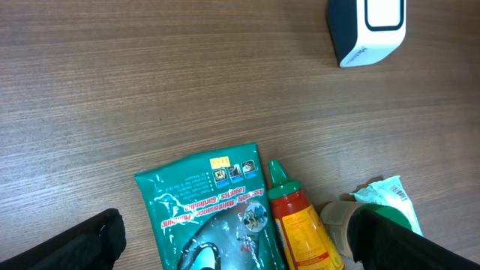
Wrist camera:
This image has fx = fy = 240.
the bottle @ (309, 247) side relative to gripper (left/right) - right
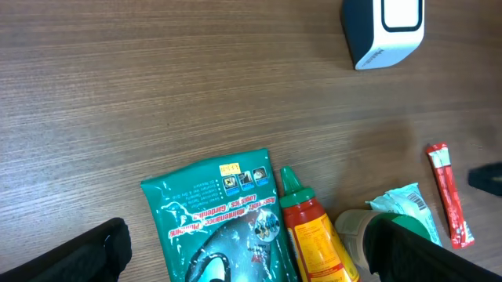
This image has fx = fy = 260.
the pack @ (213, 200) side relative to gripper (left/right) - left
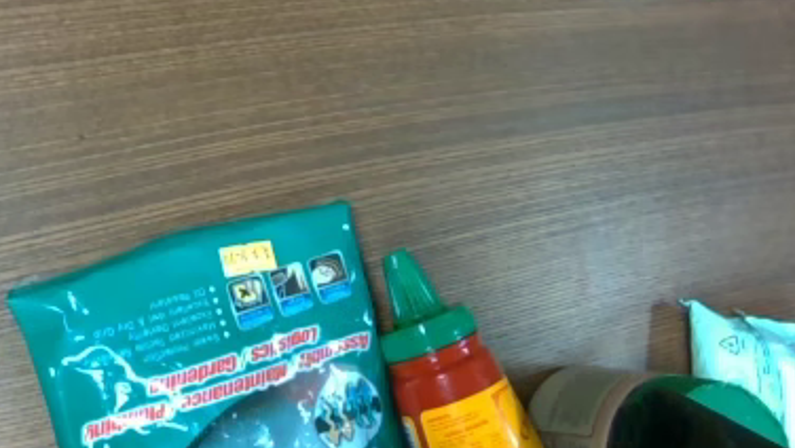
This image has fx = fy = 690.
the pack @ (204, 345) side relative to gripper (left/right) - left
